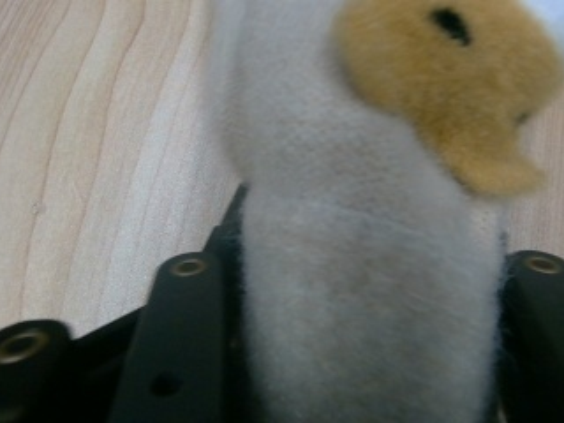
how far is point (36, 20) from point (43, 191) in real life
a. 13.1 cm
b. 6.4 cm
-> b
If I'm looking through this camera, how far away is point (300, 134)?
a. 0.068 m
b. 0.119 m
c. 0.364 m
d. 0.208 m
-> a
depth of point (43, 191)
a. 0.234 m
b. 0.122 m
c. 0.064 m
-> b
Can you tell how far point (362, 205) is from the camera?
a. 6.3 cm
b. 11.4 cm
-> a
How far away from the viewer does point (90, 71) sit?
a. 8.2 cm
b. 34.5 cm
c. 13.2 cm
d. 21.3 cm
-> c
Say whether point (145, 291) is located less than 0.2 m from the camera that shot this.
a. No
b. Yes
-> b
